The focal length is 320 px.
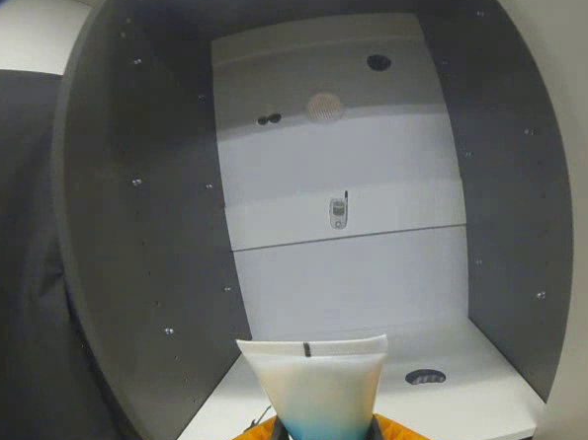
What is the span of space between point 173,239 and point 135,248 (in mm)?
64

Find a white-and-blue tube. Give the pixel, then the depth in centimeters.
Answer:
[319,398], 9.1 centimeters

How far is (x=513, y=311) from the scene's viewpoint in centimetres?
26.8

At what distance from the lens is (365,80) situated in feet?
1.475

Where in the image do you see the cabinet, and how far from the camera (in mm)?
[107,210], 233 mm

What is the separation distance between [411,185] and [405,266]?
0.434ft

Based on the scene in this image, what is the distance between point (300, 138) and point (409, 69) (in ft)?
0.712

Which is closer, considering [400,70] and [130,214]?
[130,214]

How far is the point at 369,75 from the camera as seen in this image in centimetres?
44.9

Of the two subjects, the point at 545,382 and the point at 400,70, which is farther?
the point at 400,70

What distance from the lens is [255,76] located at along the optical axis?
0.478 meters

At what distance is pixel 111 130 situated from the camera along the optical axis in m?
0.244

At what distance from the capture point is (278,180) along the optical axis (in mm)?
465

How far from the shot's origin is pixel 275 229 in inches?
18.26

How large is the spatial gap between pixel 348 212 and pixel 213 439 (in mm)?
360

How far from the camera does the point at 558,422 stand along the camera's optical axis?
0.126 metres

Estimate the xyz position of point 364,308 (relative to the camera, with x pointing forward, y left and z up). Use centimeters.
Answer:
(44.4, -10.1, -14.5)

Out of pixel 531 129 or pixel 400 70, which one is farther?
pixel 400 70

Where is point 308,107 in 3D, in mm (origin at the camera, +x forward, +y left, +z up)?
(462, -17, 197)
